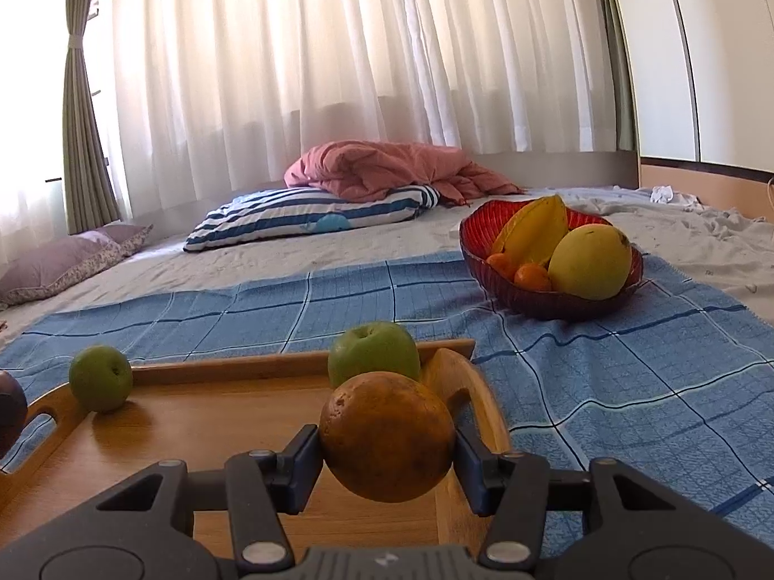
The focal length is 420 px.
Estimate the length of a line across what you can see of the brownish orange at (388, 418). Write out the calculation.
True size ≈ 4.1 cm
Edge pixels: (375, 501), (396, 373)
Size in the image = √((396 - 375)² + (501 - 373)²) = 130 px
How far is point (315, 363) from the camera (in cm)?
32.1
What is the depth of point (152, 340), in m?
0.45
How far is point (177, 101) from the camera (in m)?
1.33
